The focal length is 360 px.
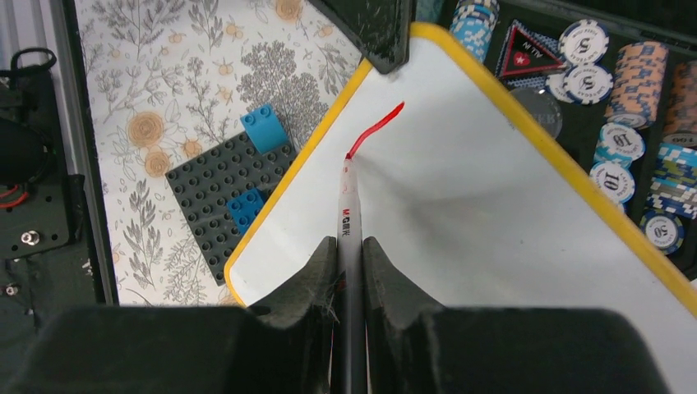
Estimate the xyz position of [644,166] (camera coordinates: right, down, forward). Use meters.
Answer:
(0.258, -0.031, 0.309)

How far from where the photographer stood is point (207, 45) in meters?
0.387

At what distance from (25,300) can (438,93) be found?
43.4 centimetres

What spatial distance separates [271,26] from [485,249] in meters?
0.347

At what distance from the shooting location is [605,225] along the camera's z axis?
129 mm

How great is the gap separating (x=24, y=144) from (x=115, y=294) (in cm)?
16.7

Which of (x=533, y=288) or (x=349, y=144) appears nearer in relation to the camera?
(x=533, y=288)

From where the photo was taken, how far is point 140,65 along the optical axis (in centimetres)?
38.6

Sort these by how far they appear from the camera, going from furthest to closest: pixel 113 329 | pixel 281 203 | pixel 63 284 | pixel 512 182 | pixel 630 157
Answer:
pixel 63 284 → pixel 630 157 → pixel 281 203 → pixel 512 182 → pixel 113 329

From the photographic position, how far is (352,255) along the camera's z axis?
0.129m

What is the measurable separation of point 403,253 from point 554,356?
0.520 feet

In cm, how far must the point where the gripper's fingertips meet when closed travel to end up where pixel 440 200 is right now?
4.8

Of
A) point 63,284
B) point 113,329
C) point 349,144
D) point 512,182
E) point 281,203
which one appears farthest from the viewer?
point 63,284

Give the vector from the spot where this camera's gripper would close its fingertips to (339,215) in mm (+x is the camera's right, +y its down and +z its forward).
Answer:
(-4, -12, 0)

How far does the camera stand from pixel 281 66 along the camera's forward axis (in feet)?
1.252

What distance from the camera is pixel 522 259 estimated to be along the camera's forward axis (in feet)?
0.495

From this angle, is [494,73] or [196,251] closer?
[494,73]

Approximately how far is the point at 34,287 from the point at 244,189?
23.2 centimetres

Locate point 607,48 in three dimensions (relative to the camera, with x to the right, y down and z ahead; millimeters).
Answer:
(236, -141, 324)

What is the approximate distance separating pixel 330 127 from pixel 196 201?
0.222 metres

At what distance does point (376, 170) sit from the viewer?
0.180 meters

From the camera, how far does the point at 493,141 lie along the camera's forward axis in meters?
0.142

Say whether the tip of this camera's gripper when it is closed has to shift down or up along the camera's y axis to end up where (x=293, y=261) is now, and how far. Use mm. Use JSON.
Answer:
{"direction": "down", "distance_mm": 24}

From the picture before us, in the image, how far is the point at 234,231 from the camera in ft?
1.140

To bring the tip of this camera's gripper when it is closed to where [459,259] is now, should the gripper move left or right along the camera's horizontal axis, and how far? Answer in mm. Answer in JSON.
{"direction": "right", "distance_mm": 52}

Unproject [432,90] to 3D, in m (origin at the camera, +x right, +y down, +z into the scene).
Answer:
(0.034, -0.046, 0.149)

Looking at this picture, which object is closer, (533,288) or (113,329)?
(113,329)
